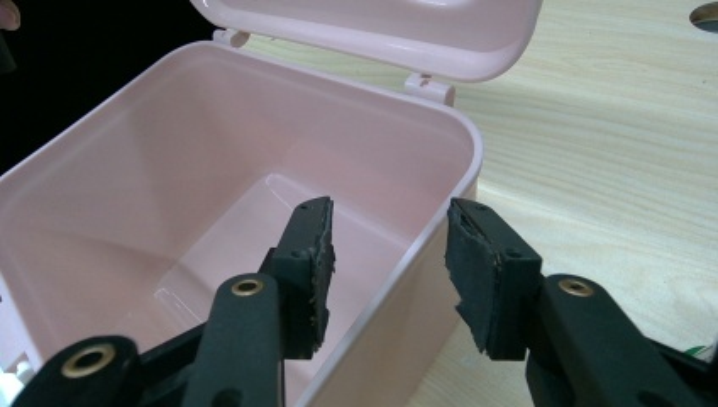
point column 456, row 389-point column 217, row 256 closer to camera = point column 456, row 389
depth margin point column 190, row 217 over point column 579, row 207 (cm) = 4.7
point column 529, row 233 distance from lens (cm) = 23.9
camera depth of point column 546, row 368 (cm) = 6.7
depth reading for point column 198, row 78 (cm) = 24.7
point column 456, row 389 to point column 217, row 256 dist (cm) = 19.6
